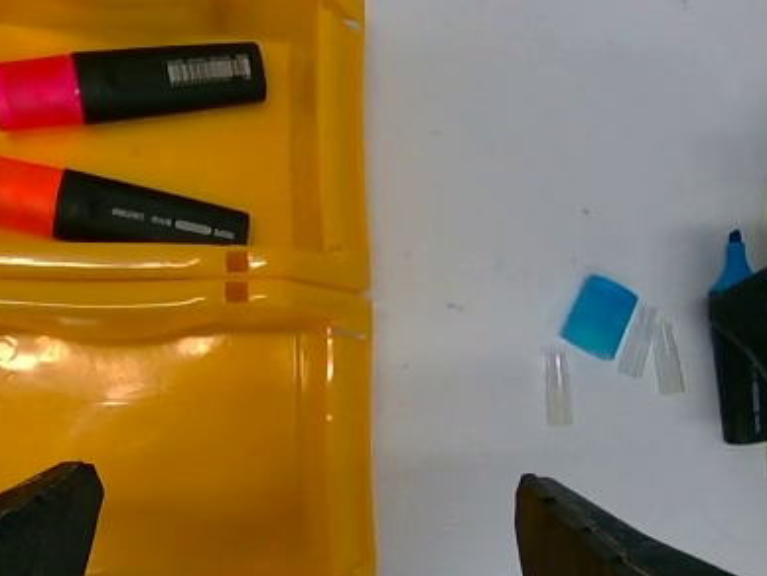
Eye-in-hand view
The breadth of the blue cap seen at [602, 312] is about 25 mm.
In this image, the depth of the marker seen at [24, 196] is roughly 287 mm.
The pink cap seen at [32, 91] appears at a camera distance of 288 mm.
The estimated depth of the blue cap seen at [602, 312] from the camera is 348 mm.
